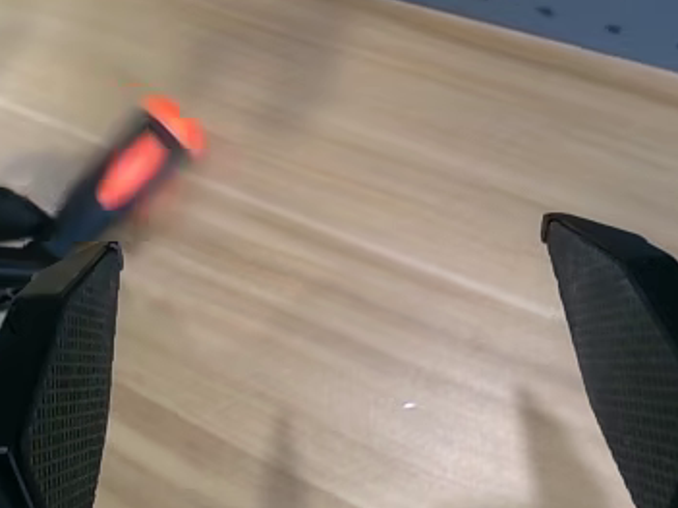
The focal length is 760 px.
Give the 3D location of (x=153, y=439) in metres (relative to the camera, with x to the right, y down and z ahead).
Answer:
(-0.064, 0.064, 0.263)

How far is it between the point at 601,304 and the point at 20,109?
10.72 inches

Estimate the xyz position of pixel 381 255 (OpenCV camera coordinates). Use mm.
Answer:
(15, 0, 269)

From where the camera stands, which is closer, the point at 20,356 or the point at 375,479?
the point at 20,356

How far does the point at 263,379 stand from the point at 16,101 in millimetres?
162

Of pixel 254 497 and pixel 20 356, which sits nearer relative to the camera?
pixel 20 356

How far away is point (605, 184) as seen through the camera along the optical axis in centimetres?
25.6

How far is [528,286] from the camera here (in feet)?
0.834

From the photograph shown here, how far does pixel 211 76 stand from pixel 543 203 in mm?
138

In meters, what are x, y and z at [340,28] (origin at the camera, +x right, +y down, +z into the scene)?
(0.001, -0.089, 0.296)

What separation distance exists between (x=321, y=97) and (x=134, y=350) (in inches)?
4.62

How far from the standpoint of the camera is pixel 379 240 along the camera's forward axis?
270 mm

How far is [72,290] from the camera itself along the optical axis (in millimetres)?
107

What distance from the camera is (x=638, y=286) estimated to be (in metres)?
0.098

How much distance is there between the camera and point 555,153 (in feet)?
0.861

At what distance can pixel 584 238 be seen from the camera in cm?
11.6

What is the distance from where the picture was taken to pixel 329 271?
27.0 cm

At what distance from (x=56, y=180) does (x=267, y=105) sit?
0.090 m

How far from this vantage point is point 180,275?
0.915 feet

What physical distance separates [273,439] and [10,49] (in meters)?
0.205
